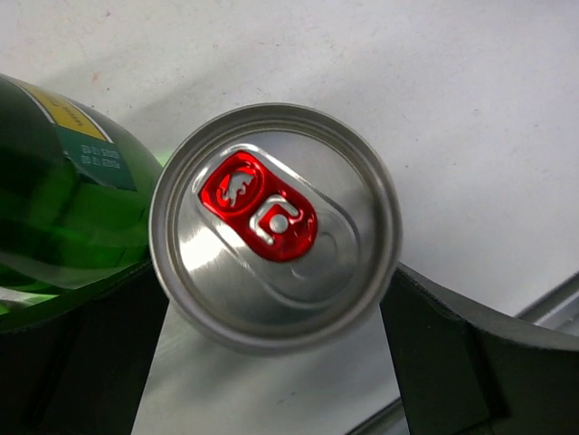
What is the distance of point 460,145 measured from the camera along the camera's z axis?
0.736 ft

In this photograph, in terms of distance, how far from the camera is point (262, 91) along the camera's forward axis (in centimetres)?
21.7

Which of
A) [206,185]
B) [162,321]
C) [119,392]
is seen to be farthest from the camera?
[162,321]

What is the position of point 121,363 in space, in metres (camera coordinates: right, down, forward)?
(-0.050, 0.043, 0.105)

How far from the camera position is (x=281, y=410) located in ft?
0.626

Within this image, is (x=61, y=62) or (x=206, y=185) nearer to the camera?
(x=206, y=185)

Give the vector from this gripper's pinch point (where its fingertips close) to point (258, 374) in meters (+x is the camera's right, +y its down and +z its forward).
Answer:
(-0.010, 0.067, 0.043)

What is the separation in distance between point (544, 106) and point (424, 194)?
10.8 cm

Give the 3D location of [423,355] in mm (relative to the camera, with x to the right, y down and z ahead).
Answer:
(37, 37, 97)

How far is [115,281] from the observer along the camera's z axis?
10.8cm

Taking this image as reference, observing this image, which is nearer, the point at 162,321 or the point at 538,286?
the point at 162,321

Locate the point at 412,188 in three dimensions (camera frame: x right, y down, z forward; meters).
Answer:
(0.077, -0.019, 0.217)

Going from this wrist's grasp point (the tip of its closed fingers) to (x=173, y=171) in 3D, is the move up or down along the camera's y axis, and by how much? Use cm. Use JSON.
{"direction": "up", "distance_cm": 2.8}

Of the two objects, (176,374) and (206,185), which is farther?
(176,374)

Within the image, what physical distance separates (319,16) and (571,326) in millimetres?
249

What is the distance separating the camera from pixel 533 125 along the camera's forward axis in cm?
23.1

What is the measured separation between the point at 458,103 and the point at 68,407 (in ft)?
0.817

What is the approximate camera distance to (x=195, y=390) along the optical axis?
0.619 feet

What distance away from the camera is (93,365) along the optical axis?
0.090 metres

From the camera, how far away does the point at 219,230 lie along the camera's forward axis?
0.073m

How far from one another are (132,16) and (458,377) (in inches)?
9.88

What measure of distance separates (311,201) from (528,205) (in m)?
0.209

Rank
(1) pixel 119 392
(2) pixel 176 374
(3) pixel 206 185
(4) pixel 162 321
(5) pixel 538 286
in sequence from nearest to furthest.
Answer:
(3) pixel 206 185
(1) pixel 119 392
(4) pixel 162 321
(2) pixel 176 374
(5) pixel 538 286

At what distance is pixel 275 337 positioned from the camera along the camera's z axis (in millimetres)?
73

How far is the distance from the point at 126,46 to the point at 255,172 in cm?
19.3

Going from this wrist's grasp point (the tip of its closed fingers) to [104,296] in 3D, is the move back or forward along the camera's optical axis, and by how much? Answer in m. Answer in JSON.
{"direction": "back", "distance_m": 0.054}

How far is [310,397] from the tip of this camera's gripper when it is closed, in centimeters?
9.3
